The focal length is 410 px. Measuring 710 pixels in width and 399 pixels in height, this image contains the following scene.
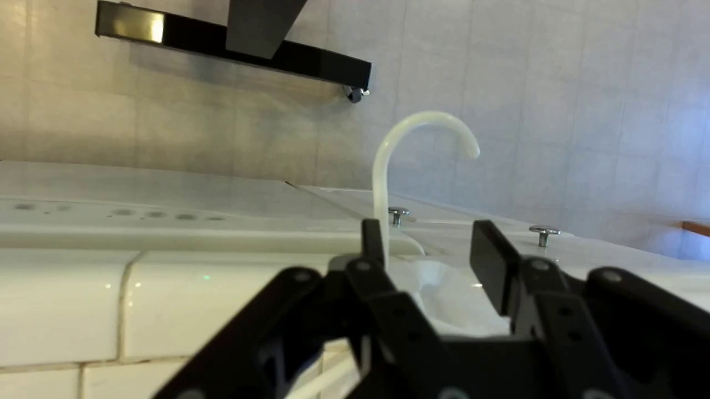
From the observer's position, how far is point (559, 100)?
4.671ft

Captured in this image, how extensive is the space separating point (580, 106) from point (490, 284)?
1.549m

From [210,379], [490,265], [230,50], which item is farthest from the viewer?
[230,50]

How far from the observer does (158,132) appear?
104.3 centimetres

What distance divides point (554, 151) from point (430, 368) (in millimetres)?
1548

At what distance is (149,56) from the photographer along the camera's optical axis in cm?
101.7

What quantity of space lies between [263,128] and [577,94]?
3.620ft

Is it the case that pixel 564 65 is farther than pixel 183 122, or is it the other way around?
pixel 564 65

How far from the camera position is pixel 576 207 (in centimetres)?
151.1

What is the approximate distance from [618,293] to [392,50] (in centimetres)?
120.1

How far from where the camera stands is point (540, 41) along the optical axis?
137.1 cm

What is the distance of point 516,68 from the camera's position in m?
1.355

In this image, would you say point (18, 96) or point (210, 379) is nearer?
point (210, 379)

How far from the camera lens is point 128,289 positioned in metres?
0.188

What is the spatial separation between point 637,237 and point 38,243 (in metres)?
1.911

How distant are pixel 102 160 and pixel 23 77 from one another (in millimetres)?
243

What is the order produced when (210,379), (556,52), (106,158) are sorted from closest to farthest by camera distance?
(210,379) < (106,158) < (556,52)

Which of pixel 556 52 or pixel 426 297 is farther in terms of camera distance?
pixel 556 52

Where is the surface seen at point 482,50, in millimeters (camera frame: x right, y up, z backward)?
(407, 480, -1309)

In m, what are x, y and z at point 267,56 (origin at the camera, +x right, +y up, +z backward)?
(-0.199, 0.319, -0.907)

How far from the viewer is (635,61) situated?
4.936 ft

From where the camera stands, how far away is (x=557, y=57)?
140.1 cm

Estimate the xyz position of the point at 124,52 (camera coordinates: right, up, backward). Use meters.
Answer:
(-0.569, 0.361, -1.000)
